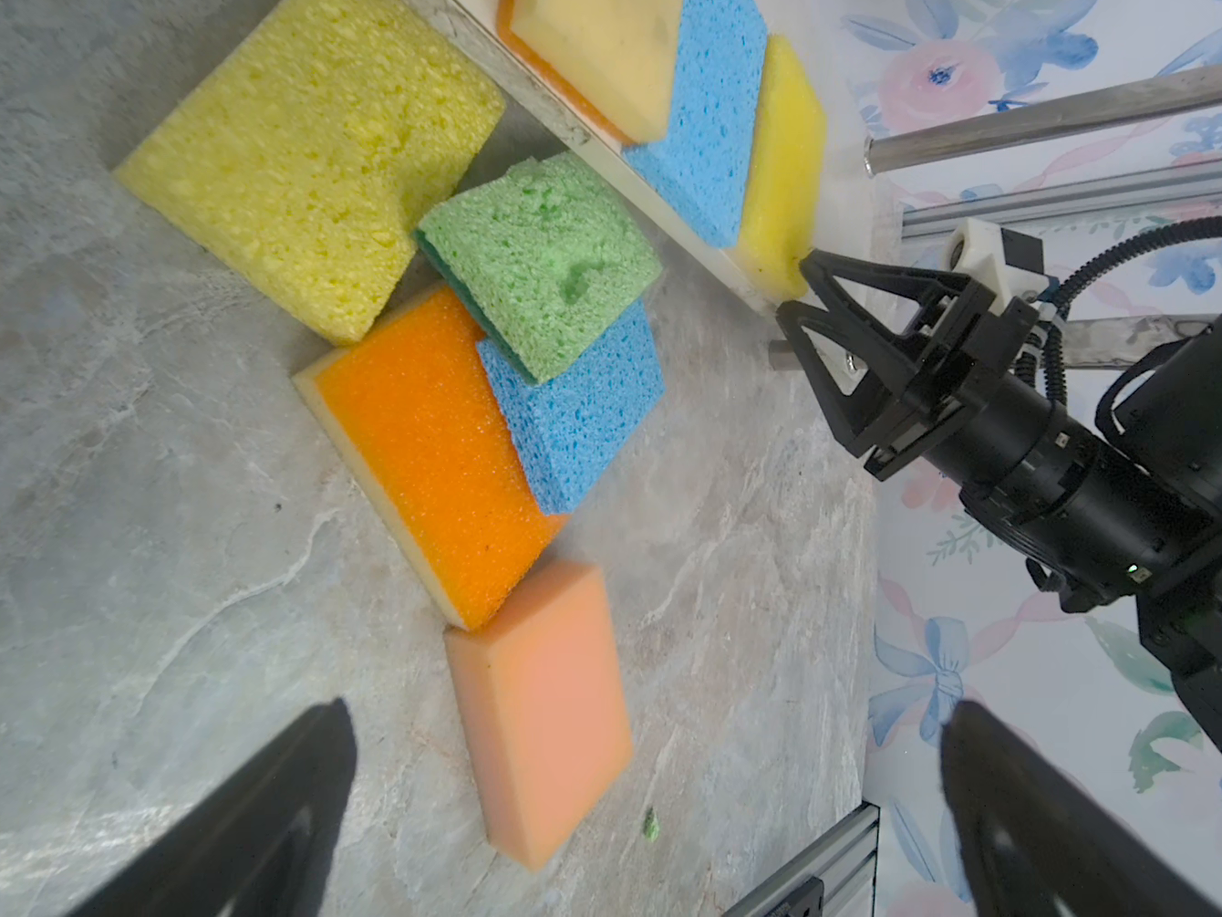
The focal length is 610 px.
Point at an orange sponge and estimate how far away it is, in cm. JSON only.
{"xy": [400, 398], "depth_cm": 21.9}
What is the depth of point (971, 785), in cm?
8.5
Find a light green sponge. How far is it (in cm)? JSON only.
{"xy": [541, 249], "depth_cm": 24.2}
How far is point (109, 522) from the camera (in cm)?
17.0
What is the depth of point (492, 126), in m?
0.256
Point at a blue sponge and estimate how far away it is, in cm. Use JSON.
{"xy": [692, 166], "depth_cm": 26.5}
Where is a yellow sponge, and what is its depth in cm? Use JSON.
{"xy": [297, 166], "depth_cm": 19.4}
